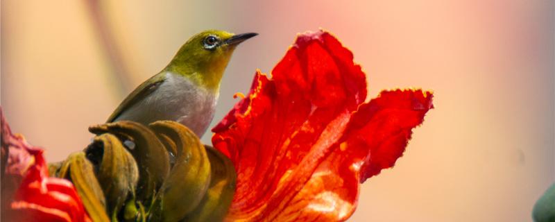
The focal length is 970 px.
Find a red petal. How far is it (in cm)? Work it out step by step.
Location: (386, 127)
Edge pixels: (360, 181), (418, 89)
Size in pixels = sqrt((418 - 360)^2 + (181 - 89)^2) = 109 px
Actual size ≈ 3.8 cm
Depth = focal length * actual size / size in pixels = 970 * 3.8 / 109 = 33.8 cm
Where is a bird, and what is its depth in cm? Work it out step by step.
Location: (184, 84)
Edge pixels: (106, 121), (254, 32)
Size in pixels = sqrt((254 - 106)^2 + (121 - 32)^2) = 173 px
Actual size ≈ 7.5 cm
Depth = focal length * actual size / size in pixels = 970 * 7.5 / 173 = 42.1 cm
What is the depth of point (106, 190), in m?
0.295
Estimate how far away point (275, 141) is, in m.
0.339
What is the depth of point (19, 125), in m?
0.315
